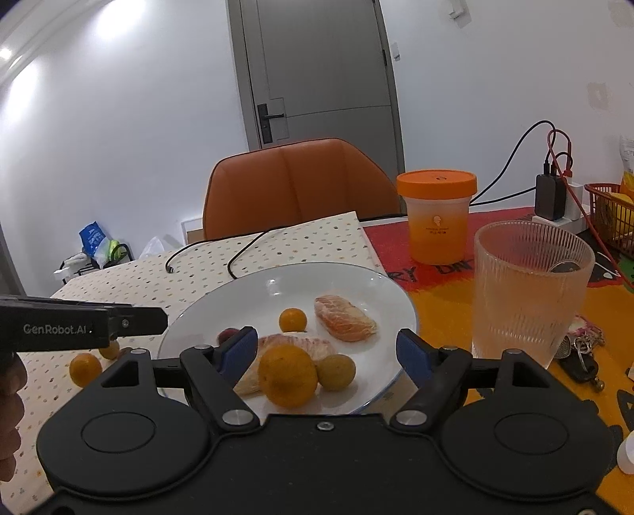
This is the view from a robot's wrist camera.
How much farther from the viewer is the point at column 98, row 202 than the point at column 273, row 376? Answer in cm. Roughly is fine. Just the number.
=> 136
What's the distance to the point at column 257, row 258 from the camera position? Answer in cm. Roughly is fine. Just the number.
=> 43
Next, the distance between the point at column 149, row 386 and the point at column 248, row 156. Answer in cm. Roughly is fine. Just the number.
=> 68
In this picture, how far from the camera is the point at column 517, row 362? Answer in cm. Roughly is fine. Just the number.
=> 7
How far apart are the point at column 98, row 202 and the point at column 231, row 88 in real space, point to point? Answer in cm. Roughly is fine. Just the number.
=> 116
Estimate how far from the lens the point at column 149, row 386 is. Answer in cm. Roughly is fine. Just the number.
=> 6
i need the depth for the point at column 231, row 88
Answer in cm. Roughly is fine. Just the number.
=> 139
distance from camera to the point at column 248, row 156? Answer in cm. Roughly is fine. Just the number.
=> 66
